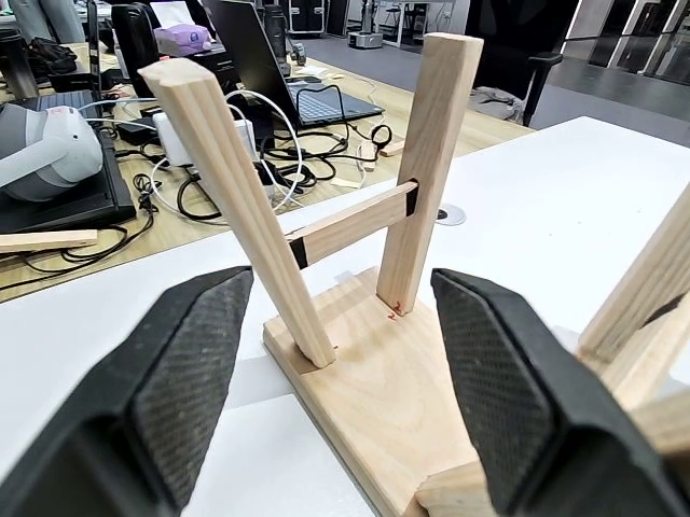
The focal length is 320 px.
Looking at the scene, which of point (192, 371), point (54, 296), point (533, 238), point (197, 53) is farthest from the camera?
point (197, 53)

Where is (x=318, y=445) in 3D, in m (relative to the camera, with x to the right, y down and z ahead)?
(-0.018, 0.131, 0.239)

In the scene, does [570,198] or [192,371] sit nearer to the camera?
[192,371]

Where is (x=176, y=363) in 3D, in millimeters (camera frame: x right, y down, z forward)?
(-31, 18, 60)

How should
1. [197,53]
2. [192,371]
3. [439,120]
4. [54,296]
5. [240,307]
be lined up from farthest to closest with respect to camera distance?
[197,53]
[54,296]
[439,120]
[240,307]
[192,371]

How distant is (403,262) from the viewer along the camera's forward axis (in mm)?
240

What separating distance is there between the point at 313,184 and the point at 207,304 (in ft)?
1.639

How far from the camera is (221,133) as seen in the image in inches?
4.18

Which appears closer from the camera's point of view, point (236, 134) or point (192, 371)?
point (192, 371)

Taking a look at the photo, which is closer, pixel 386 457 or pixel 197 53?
pixel 386 457

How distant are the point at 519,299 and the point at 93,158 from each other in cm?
55.1

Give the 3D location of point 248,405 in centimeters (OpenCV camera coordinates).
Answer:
(-7.5, 11.1, 26.1)

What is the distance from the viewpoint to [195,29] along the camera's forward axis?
2.973ft

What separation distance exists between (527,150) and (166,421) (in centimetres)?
78.1

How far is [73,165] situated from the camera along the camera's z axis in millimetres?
420

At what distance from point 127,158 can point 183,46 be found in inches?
19.76

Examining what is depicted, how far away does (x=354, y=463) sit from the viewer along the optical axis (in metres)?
0.216

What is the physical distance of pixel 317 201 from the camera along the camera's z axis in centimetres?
51.6

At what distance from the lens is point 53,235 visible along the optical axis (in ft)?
1.288

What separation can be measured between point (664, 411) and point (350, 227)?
0.479 ft

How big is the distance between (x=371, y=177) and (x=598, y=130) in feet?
1.962

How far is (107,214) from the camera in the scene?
43.4 cm

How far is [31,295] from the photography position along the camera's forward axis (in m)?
0.340
